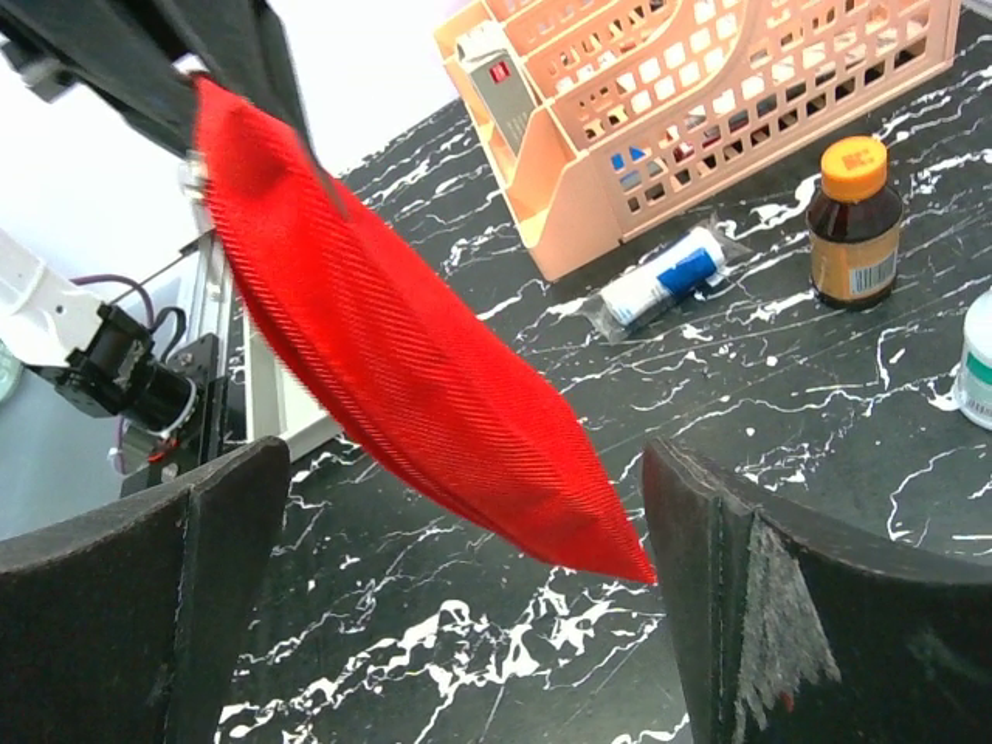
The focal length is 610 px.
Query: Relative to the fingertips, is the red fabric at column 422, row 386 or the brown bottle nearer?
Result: red fabric
